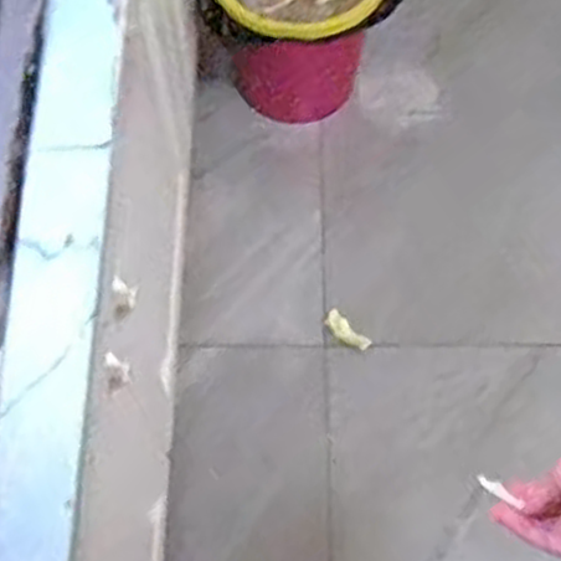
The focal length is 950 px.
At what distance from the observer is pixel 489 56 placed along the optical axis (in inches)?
62.23

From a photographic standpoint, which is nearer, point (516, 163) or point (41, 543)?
point (41, 543)

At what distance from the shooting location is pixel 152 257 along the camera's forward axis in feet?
3.94

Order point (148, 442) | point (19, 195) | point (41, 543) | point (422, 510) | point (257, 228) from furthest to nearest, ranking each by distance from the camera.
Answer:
point (257, 228) > point (422, 510) > point (148, 442) > point (19, 195) > point (41, 543)

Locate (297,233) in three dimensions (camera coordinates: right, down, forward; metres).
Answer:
(0.027, -0.074, 1.515)

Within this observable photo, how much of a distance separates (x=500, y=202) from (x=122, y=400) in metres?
0.79

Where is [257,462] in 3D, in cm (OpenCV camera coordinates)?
(-3.3, 25.9, 135.9)

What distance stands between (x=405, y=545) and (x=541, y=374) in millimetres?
326

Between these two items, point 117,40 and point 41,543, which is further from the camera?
point 117,40

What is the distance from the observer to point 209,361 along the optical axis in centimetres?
139.4

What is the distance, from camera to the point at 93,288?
0.62m

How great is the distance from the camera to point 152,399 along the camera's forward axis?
1147 mm

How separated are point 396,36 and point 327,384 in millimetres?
605

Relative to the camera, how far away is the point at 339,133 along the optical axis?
1.52 metres

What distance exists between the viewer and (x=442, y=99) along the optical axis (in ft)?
5.27

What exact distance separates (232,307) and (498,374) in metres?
0.41

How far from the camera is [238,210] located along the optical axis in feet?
4.84

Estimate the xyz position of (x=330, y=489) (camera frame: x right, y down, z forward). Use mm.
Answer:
(72, 298, 1357)

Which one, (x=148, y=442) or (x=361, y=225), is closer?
(x=148, y=442)

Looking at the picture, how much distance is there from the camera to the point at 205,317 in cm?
145.1

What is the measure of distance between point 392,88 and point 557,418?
60.6 cm

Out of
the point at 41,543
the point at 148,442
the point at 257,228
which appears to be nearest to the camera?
the point at 41,543

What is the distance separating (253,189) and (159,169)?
269mm
